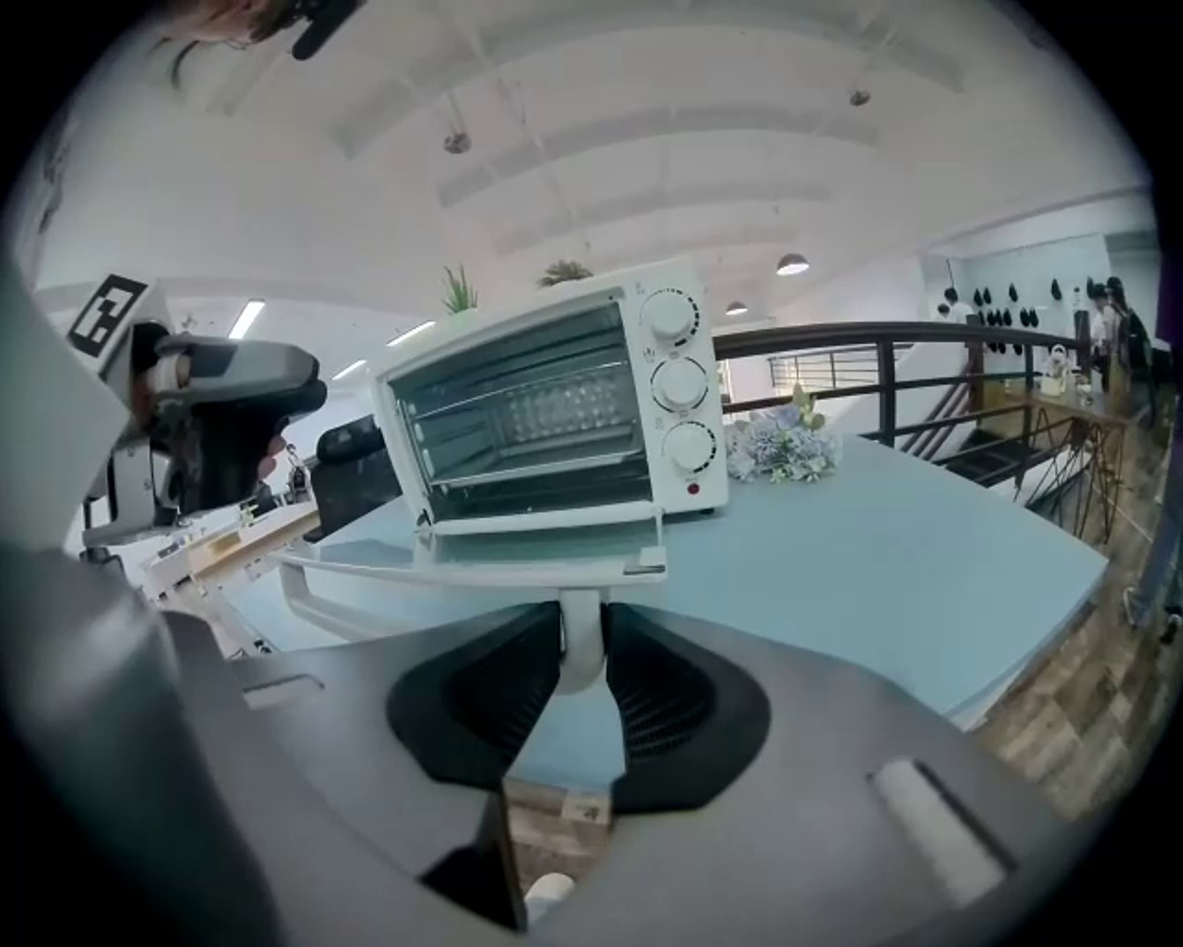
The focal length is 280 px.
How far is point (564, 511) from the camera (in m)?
0.330
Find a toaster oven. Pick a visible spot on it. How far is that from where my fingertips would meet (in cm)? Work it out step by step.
Where the fingertips would meet: pixel (574, 599), depth ≈ 10.7 cm
Toaster oven: pixel (568, 409), depth ≈ 53.5 cm
Ahead = object depth − fingertip depth = 53.5 − 10.7 = 42.8 cm
Right of the fingertips ≈ -3.8 cm
Down from the fingertips ≈ -16.8 cm
Distance = √(ahead² + right² + down²) = √(42.8² + (-3.8)² + (-16.8)²) = 46.1 cm
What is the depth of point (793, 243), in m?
3.515
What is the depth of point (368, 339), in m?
3.874
